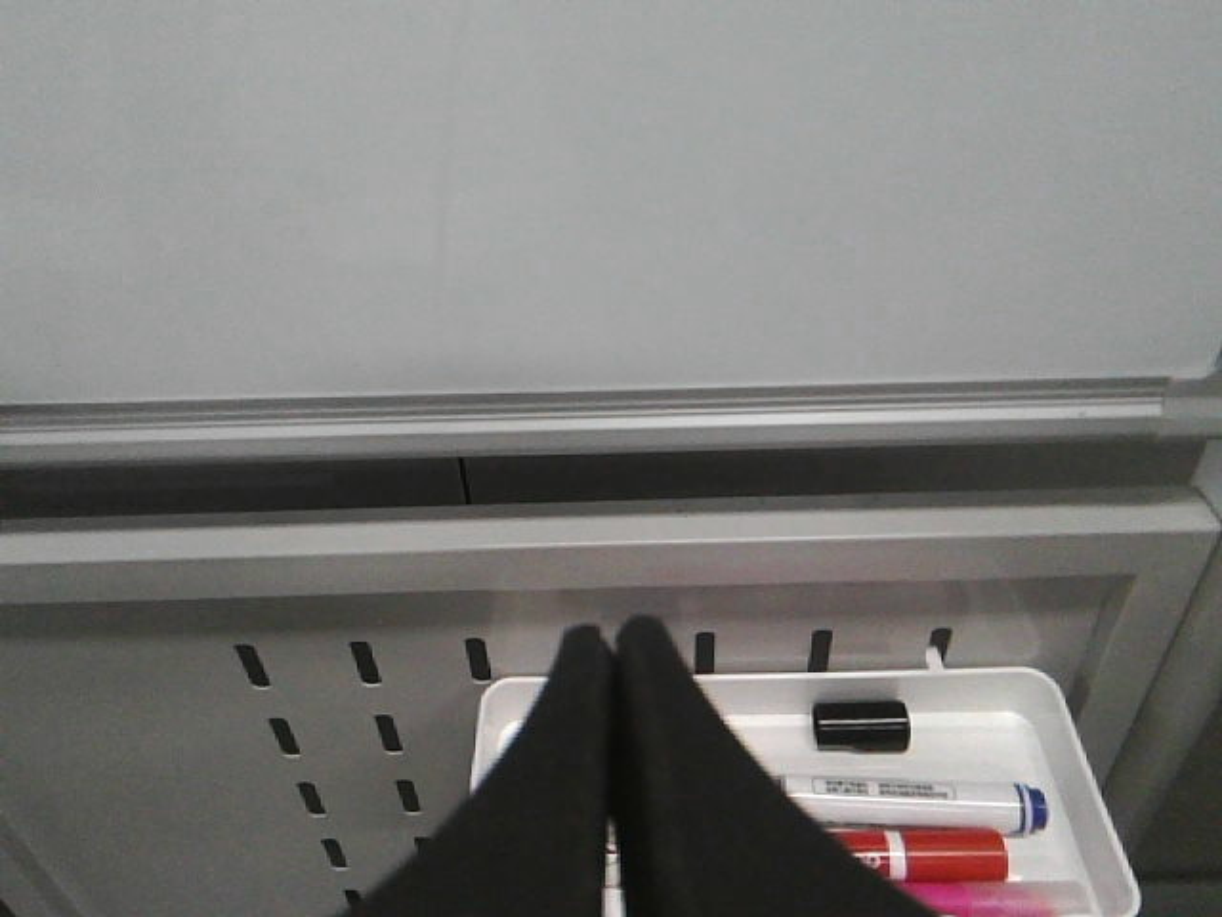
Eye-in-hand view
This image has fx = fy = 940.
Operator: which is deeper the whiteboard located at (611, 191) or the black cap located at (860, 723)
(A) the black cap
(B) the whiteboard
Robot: (A) the black cap
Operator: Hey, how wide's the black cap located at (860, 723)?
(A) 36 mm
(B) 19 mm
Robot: (B) 19 mm
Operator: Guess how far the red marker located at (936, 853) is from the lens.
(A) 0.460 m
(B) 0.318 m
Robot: (B) 0.318 m
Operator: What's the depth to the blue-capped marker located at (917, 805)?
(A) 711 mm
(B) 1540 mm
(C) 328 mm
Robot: (C) 328 mm
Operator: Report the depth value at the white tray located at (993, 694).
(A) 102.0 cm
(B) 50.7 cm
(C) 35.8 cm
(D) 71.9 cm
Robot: (C) 35.8 cm
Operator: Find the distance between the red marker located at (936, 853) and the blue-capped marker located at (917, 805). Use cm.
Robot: 1.6 cm
